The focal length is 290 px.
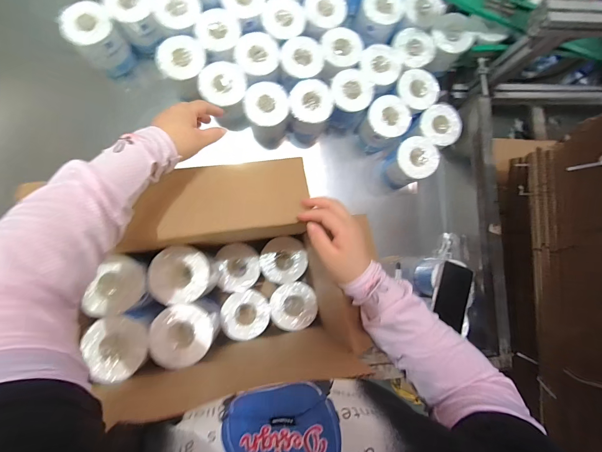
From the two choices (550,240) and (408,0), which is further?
(408,0)

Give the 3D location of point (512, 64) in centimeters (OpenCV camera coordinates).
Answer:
(49.1, -37.5, 66.9)

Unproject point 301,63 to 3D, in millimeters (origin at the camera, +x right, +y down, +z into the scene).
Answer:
(2, -376, 669)

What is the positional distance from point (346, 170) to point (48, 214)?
2.360 feet

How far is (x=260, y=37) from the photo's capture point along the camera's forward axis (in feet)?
2.188

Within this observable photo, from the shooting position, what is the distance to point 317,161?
88.9 cm

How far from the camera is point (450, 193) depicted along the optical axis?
0.783 meters

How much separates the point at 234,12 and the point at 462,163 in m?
0.656

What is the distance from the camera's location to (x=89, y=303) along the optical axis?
0.469 m

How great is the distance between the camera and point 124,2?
64.5 centimetres

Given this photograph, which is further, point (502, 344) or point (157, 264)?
point (502, 344)

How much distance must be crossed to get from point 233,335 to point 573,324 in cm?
63.4

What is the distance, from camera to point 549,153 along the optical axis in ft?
1.870

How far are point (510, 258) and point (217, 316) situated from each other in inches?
28.62

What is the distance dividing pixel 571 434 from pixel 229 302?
26.05 inches

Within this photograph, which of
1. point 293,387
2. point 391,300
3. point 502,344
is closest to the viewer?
point 293,387

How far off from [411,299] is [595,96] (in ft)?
2.518

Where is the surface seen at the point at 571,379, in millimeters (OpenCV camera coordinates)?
(483, 274, 514)

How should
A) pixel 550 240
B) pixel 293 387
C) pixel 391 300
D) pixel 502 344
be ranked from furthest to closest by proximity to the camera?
pixel 502 344
pixel 550 240
pixel 391 300
pixel 293 387

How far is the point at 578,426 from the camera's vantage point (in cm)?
49.2

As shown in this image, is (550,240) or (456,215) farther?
(456,215)

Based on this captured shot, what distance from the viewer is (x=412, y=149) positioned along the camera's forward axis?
0.689 metres

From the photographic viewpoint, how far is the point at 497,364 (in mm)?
638
